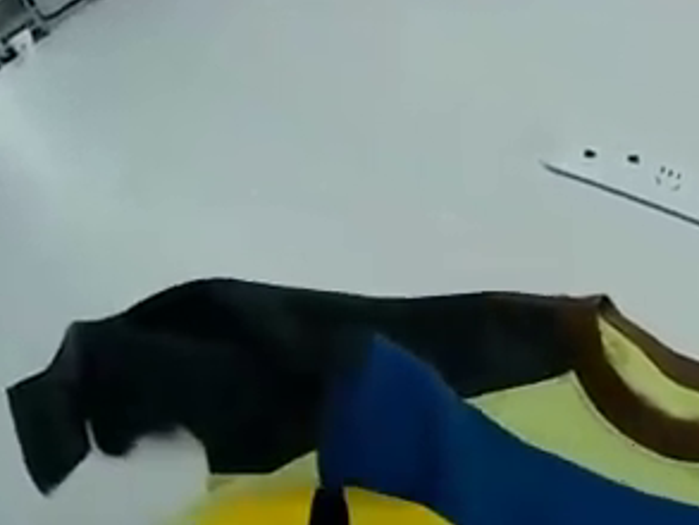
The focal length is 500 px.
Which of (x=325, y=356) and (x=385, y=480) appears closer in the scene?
(x=385, y=480)

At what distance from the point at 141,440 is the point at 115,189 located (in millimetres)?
291

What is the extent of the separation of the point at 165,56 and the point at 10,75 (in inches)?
29.91

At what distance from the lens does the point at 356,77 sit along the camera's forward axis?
0.49 m

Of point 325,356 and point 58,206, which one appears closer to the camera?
point 325,356

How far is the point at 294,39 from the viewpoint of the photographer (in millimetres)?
612

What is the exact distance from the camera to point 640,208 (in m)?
0.30

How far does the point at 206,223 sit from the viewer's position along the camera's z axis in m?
0.39

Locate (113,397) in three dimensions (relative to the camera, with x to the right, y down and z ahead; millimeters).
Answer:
(-147, 86, 283)

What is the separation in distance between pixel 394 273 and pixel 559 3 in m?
0.46

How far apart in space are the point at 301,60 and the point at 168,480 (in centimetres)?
47.7

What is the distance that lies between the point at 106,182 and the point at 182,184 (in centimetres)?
11.4

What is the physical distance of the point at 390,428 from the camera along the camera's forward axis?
12.6cm

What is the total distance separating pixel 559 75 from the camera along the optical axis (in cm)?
41.9

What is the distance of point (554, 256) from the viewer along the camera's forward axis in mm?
288

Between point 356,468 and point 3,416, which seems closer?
point 356,468

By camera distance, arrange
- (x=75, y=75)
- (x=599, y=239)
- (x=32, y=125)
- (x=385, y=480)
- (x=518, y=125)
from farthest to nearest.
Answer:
(x=75, y=75) > (x=32, y=125) > (x=518, y=125) > (x=599, y=239) > (x=385, y=480)

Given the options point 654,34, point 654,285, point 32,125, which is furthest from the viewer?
point 32,125

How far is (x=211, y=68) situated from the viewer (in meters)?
0.62

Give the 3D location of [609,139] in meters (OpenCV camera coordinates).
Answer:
(0.204, -0.094, 0.347)

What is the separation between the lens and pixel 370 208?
354 millimetres

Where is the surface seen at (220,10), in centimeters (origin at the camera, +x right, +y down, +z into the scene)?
(-22.8, -45.7, 80.7)

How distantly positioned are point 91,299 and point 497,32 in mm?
490
